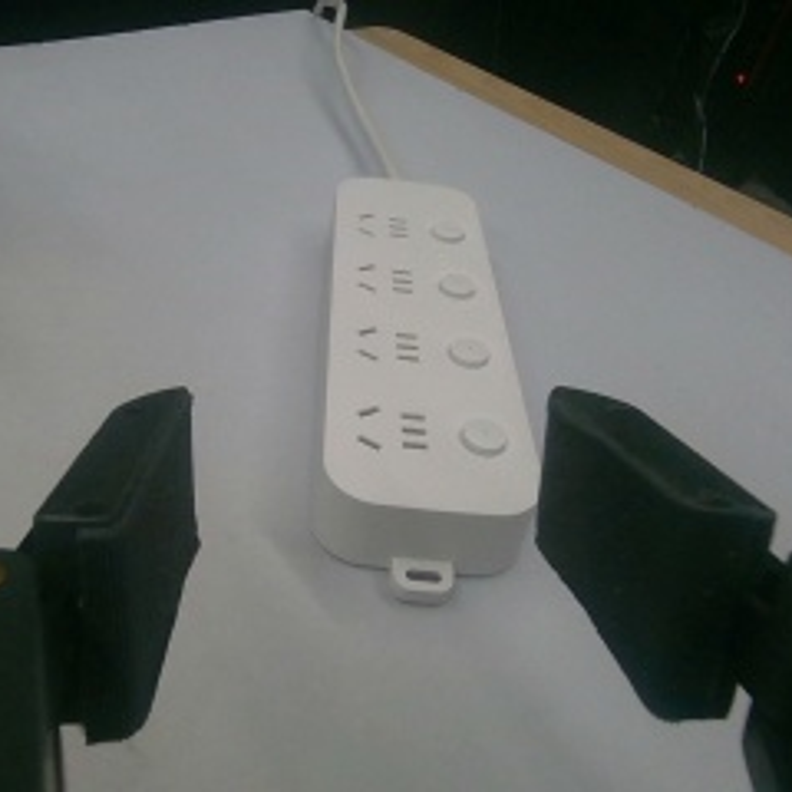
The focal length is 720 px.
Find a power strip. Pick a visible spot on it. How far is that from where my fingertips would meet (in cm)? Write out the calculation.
Where the fingertips would meet: pixel (349, 437), depth ≈ 11.2 cm
Power strip: pixel (420, 374), depth ≈ 24.5 cm
Forward = object depth − fingertip depth = 24.5 − 11.2 = 13.3 cm
Right of the fingertips ≈ 3.5 cm
Down from the fingertips ≈ -1.4 cm
Distance = √(forward² + right² + down²) = √(13.3² + 3.5² + (-1.4)²) = 13.8 cm
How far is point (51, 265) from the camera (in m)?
0.325
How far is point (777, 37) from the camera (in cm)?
170.6
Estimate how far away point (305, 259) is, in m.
0.350
